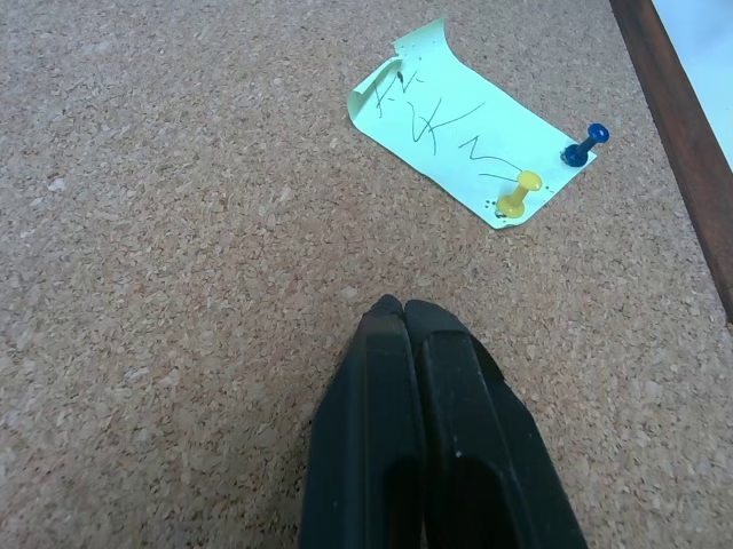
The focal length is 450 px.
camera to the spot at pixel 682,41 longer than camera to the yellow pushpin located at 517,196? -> Yes.
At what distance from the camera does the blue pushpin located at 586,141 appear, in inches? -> 5.3 in.
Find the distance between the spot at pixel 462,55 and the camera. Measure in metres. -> 0.171 m.
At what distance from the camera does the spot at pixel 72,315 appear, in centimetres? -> 10.0 cm.
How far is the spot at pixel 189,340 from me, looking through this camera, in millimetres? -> 99 mm.
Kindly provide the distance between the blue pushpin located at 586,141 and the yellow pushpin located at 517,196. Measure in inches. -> 1.3 in.
